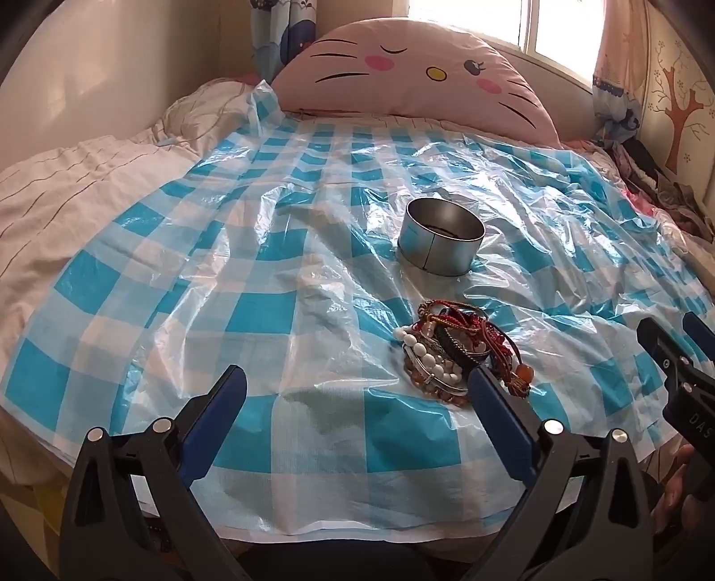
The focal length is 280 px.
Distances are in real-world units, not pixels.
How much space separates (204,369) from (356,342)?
0.118 meters

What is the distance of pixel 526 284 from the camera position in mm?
296

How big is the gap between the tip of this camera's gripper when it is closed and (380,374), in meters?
0.052

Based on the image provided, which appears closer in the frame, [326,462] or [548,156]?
[326,462]

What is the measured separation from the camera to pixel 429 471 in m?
0.132

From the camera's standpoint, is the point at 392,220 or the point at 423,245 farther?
the point at 392,220

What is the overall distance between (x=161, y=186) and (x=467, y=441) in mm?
464

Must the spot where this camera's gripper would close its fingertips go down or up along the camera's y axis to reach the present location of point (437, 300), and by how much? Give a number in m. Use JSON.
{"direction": "up", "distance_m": 0.025}

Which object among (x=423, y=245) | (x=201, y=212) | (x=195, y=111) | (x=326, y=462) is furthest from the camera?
(x=195, y=111)

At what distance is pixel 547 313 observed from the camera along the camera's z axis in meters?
0.271

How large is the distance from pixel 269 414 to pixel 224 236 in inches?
9.28

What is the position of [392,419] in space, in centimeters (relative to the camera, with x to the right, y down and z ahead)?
(2.2, 7.8, 15.3)

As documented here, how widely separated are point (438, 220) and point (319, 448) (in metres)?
0.311

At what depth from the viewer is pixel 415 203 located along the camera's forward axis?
32.7cm

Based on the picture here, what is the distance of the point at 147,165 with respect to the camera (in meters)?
0.311

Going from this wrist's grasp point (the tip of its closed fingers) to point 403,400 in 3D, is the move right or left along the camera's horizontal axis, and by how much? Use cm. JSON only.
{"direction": "right", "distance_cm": 3.0}

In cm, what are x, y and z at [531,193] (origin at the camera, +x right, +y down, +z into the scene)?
(39.1, -21.6, 49.3)

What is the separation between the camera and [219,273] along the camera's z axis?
26.7 cm

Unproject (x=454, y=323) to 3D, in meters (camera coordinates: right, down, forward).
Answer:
(0.080, 0.026, 0.210)

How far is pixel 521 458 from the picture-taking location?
2.37 inches

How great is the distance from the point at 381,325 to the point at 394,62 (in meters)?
0.931

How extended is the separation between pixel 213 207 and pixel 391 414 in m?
0.346

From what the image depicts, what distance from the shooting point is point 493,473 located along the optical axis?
0.126m

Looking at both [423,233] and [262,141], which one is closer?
[423,233]

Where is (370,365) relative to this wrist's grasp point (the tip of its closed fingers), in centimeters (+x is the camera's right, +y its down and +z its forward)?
(1.0, 1.5, 4.9)

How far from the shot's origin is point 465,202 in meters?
0.408

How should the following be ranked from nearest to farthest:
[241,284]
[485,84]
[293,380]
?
[293,380] < [241,284] < [485,84]
